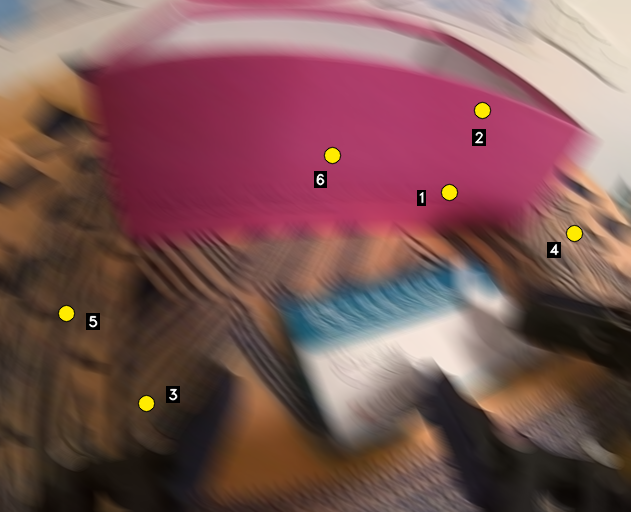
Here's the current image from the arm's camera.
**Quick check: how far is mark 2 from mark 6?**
82 mm

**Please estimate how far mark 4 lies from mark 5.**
404 mm

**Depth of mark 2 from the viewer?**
140 mm

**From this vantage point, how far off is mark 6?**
152 mm

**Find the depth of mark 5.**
130 mm

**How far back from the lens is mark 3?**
111 mm

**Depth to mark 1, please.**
186 mm

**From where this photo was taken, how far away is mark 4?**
250 mm

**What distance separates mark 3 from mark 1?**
195 mm

